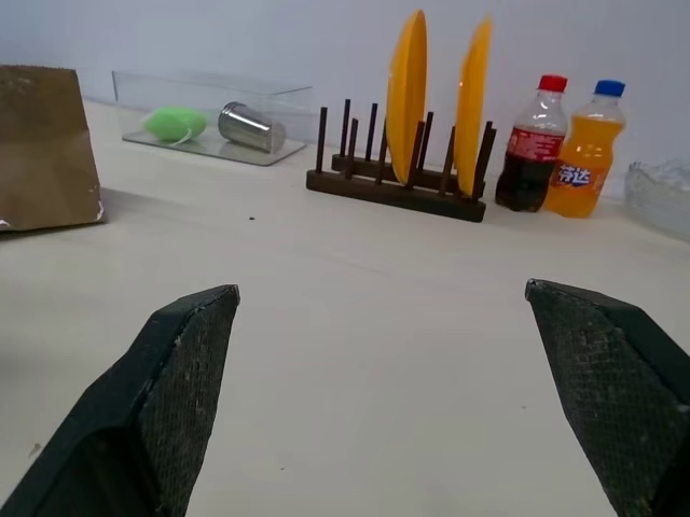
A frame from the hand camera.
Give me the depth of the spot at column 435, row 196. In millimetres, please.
Looks like 474 millimetres.
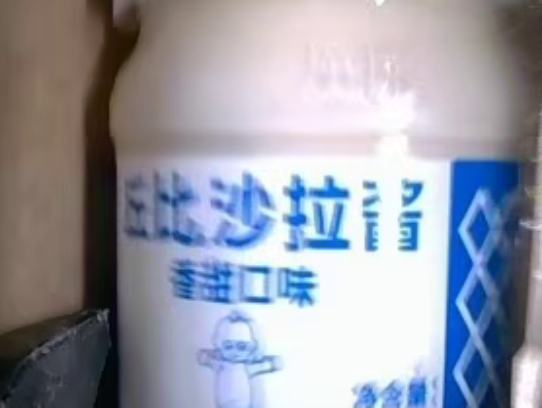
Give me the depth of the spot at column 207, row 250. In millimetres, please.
Looks like 90 millimetres.
